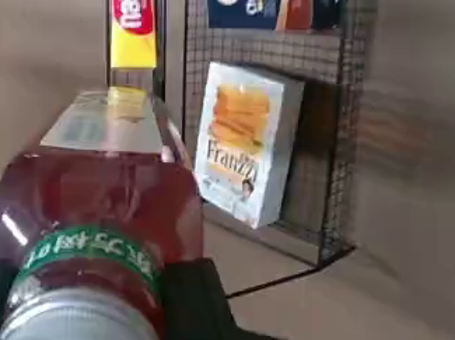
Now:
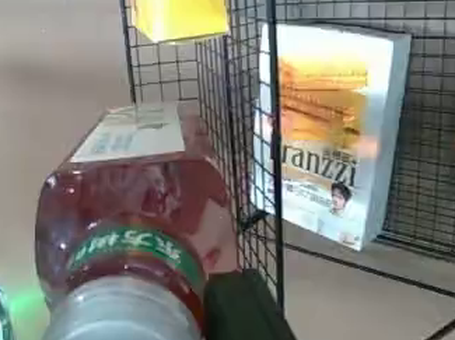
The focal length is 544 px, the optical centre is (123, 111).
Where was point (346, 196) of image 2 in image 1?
[250, 189]
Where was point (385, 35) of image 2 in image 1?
[280, 79]
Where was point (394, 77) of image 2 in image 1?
[284, 110]
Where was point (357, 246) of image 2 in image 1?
[254, 226]
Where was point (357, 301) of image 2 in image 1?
[262, 273]
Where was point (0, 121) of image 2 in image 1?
[25, 109]
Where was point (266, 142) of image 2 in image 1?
[205, 145]
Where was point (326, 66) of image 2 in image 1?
[245, 97]
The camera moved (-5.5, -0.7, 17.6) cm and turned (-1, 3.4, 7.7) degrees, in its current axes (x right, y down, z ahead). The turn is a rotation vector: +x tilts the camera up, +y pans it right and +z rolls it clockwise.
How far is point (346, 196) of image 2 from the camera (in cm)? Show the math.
Same point in image 1: (250, 189)
Lens distortion: small
With the camera's turn undone = (250, 189) rotated by (1, -3.4, -7.7) degrees = (225, 163)
Disparity in x = 225 - 346 = -121 px
Pixels from centre = 225 - 123 = 102 px
Depth = (focal length · move right - pixels from centre · move ahead) / disparity = (544 · (-5.5) - 102 · 17.6) / (-121) = (-2992 - 1795.2) / (-121) = -4787.2 / (-121) = 39.6 cm
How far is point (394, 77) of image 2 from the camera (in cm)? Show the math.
Same point in image 1: (284, 110)
Lens distortion: small
With the camera's turn undone = (284, 110) rotated by (1, -3.4, -7.7) degrees = (247, 82)
Disparity in x = 247 - 394 = -147 px
Pixels from centre = 247 - 123 = 124 px
Depth = (focal length · move right - pixels from centre · move ahead) / disparity = (544 · (-5.5) - 124 · 17.6) / (-147) = (-2992 - 2182.4) / (-147) = -5174.4 / (-147) = 35.2 cm
